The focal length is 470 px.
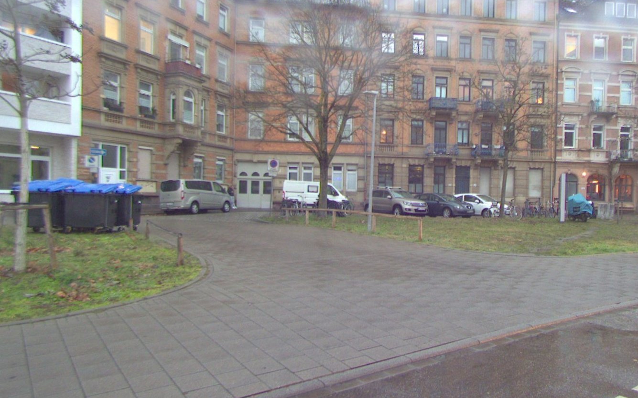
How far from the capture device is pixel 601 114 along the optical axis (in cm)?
3804

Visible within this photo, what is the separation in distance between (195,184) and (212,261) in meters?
19.5

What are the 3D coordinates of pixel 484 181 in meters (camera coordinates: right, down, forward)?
(13.76, -1.41, 38.21)

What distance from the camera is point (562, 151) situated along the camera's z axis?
3802 cm

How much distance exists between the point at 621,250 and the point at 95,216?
48.3 feet

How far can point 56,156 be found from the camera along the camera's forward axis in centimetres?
2625

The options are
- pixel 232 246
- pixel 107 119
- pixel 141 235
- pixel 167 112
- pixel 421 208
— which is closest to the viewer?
pixel 232 246

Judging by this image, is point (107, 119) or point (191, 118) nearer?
point (107, 119)

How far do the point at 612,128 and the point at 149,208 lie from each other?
120ft

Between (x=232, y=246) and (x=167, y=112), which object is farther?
(x=167, y=112)

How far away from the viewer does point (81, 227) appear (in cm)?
1535

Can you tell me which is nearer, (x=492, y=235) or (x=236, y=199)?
(x=492, y=235)

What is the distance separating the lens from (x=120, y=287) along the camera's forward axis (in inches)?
280

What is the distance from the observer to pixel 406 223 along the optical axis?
2027 cm

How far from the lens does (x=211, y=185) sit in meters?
29.6

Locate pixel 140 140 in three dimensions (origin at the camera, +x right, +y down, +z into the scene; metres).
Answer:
(-10.53, -3.36, 29.61)

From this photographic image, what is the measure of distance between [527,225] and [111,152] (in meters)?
22.5

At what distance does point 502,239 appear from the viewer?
46.5 ft

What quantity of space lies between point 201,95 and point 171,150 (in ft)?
13.9

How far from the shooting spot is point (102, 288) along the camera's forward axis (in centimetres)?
695

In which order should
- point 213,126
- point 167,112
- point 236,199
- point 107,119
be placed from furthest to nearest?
point 236,199, point 213,126, point 167,112, point 107,119

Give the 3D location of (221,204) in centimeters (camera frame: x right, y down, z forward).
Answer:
(-596, 33, 3005)

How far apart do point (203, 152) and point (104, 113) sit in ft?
27.0
